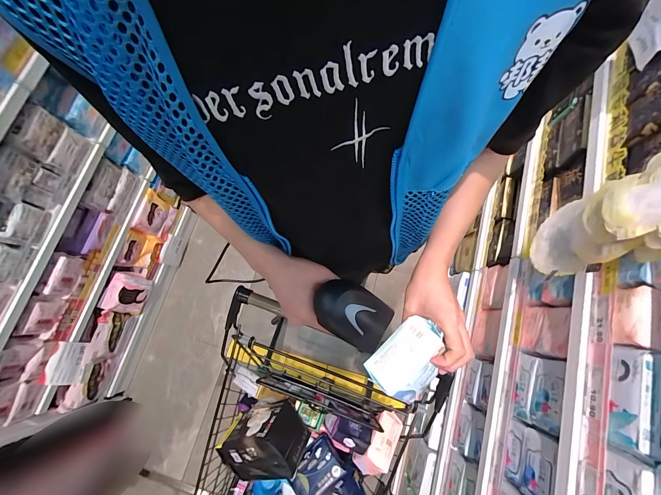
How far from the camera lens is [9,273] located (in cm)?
88.2

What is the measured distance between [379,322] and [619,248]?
0.462 meters

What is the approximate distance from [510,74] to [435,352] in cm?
32.2

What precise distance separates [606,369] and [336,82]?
67.4 cm

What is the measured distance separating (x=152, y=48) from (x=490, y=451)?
1.029 m

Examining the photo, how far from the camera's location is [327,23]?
0.163 meters

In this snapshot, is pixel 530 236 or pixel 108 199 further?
pixel 108 199

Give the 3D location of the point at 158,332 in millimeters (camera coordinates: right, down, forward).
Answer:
(-930, 461, 1573)

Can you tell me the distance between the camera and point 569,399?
0.560m

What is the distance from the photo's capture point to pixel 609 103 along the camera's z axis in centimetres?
69.1

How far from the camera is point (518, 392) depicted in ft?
2.404

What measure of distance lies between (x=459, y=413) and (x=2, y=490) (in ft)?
4.874

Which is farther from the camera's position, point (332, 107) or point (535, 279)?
point (535, 279)

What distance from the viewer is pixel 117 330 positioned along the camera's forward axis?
4.314 feet

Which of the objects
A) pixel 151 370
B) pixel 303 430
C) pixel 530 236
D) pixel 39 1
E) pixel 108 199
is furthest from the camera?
pixel 151 370

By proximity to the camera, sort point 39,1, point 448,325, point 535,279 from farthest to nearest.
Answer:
1. point 535,279
2. point 448,325
3. point 39,1

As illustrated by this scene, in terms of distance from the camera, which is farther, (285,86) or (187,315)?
(187,315)

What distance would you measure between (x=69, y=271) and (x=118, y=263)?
8.83 inches

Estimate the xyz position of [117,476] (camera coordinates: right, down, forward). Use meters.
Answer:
(-0.981, 1.055, 1.337)

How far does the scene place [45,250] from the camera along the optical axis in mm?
948

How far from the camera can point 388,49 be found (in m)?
0.178

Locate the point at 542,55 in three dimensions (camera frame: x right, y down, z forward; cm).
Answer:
(15.3, -13.9, 21.0)

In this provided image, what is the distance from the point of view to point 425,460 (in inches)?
43.17
